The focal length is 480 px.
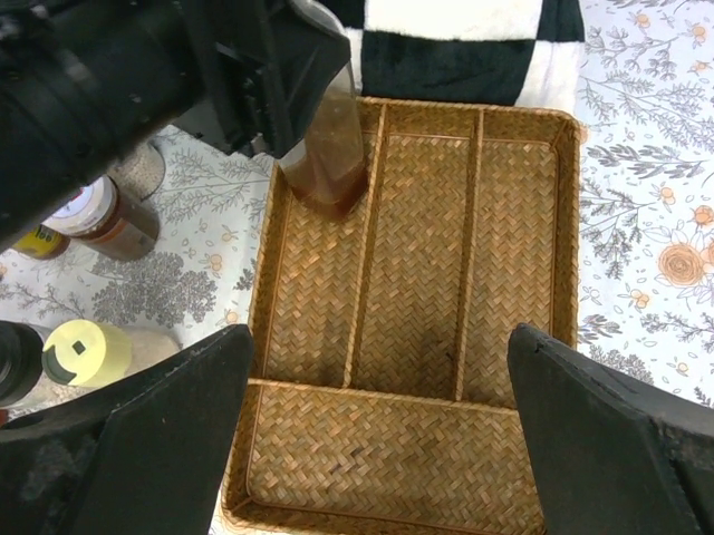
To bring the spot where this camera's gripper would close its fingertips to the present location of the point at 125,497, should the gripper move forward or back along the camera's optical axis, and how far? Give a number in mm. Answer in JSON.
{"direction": "back", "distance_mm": 71}

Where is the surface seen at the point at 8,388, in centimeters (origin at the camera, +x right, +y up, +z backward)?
(-24.2, -8.4, -34.2)

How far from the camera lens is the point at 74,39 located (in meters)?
0.164

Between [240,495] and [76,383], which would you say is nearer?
[76,383]

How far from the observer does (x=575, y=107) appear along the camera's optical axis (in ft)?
1.560

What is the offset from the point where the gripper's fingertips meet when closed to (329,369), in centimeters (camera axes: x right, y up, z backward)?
(-3.0, -7.0, -27.6)

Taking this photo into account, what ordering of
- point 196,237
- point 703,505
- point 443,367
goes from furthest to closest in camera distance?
point 196,237 → point 443,367 → point 703,505

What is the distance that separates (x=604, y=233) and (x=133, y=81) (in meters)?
0.407

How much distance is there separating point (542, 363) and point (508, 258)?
0.333 metres

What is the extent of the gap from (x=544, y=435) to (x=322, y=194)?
0.314 m

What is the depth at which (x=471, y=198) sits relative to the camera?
411mm

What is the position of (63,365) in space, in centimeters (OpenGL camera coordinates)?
(-20.4, -6.8, -34.2)

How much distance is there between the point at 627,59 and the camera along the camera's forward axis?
0.486 metres

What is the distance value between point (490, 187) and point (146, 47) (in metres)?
0.339

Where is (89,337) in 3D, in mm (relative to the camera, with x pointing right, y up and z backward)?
(-187, -49, -345)

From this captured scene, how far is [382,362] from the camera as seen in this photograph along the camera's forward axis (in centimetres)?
42.2

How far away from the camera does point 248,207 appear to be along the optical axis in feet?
1.575

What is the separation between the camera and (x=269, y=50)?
187 mm

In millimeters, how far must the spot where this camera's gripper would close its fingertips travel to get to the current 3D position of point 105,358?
268

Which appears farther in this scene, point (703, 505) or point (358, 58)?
point (358, 58)

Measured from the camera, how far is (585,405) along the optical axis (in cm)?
9.1

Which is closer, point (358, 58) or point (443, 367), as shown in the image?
point (358, 58)

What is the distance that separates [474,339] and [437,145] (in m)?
0.190

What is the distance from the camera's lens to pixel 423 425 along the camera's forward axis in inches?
15.91

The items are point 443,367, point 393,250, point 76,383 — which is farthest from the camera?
point 393,250

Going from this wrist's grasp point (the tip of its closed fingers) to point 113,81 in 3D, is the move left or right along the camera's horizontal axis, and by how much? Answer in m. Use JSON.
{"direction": "left", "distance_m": 0.090}

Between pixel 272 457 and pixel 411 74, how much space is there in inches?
13.40
